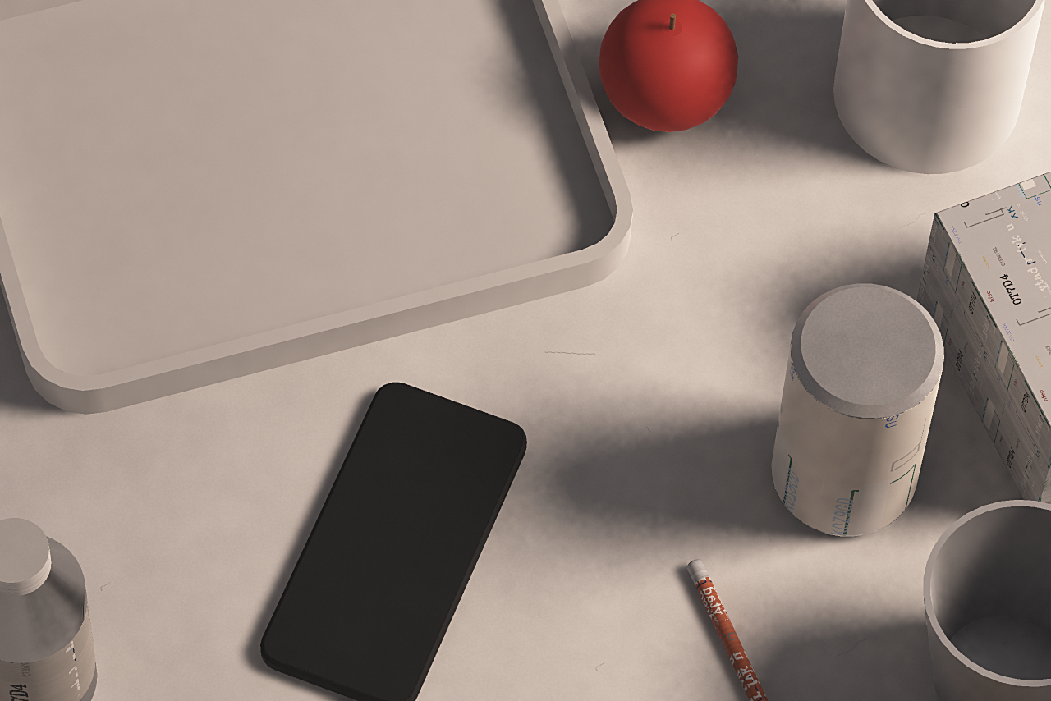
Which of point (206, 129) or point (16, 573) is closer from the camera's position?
point (16, 573)

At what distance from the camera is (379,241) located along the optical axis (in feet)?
6.93

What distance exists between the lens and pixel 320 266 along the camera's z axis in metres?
2.10

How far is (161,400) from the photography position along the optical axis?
207.2 centimetres

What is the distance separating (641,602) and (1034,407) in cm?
19.5

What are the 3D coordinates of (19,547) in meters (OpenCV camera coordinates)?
(-0.210, 0.082, 1.893)

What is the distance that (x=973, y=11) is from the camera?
2163mm

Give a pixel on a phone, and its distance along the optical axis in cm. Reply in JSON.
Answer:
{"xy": [394, 546], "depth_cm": 203.0}

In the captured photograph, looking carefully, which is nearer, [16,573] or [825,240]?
[16,573]

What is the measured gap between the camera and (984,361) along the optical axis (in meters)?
2.04

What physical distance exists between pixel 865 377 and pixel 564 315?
7.83 inches

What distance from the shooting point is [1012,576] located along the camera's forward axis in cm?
200.2

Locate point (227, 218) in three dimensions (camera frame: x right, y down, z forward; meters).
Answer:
(-0.138, -0.061, 2.115)

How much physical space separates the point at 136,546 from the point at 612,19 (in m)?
0.35

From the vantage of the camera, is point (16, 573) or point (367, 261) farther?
point (367, 261)

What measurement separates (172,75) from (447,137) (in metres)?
0.13

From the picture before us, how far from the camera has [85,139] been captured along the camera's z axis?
2.13 metres

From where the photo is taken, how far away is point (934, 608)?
196.9 centimetres
